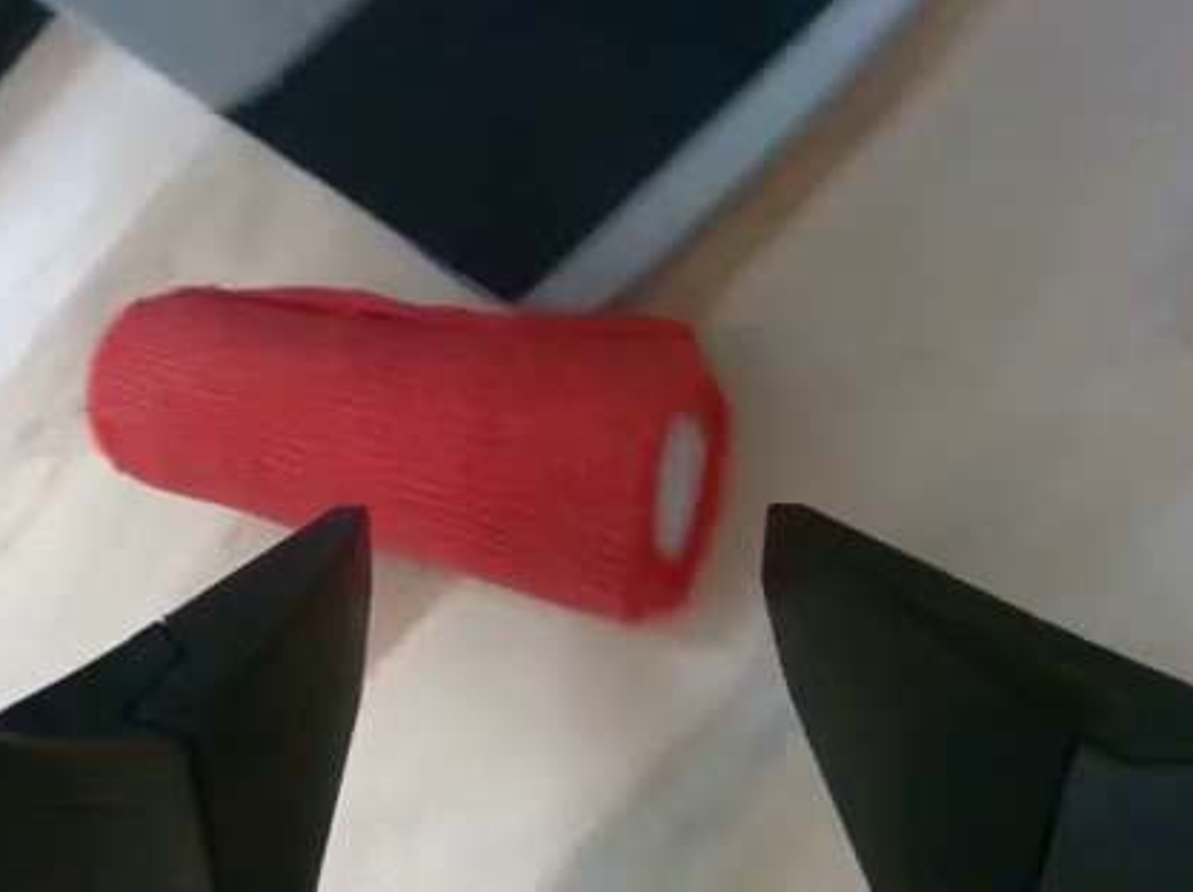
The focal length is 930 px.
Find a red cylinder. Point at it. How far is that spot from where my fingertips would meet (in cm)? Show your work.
Where the fingertips would meet: at (581, 549), depth: about 11.0 cm
Red cylinder: at (404, 450), depth: about 13.2 cm
Ahead = object depth - fingertip depth = 13.2 - 11.0 = 2.2 cm
Right of the fingertips: about -2.3 cm
Down from the fingertips: about -1.0 cm
Total distance = sqrt(ahead^2 + right^2 + down^2) = sqrt(2.2^2 + (-2.3)^2 + (-1.0)^2) = 3.3 cm
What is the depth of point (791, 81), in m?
0.145
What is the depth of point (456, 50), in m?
0.101
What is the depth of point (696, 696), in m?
0.139
